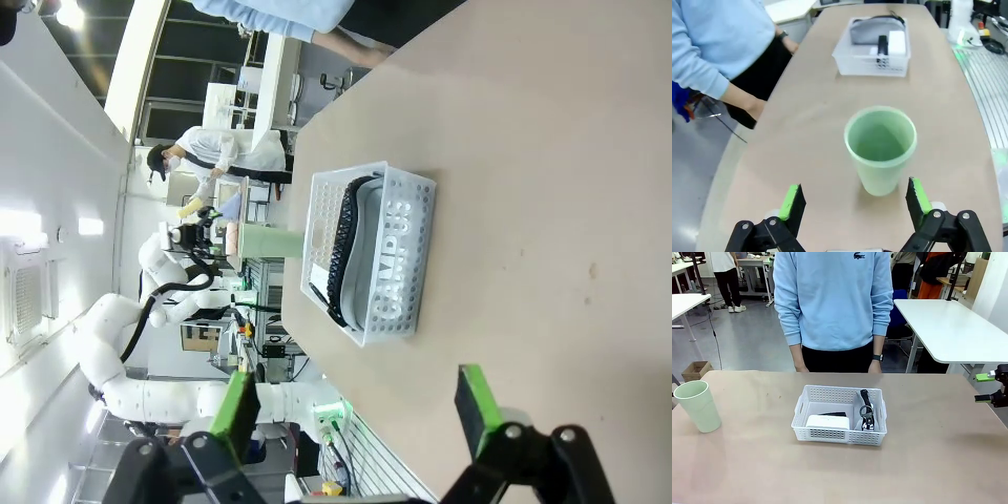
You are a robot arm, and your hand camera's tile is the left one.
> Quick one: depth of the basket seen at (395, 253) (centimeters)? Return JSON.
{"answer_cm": 43}
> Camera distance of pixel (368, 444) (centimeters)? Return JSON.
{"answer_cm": 85}
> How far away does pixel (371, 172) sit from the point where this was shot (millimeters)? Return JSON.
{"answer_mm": 460}
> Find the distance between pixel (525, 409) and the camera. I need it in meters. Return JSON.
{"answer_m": 0.28}
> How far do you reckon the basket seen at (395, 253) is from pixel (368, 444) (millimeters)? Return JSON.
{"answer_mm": 617}
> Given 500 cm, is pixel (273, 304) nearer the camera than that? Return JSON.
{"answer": true}
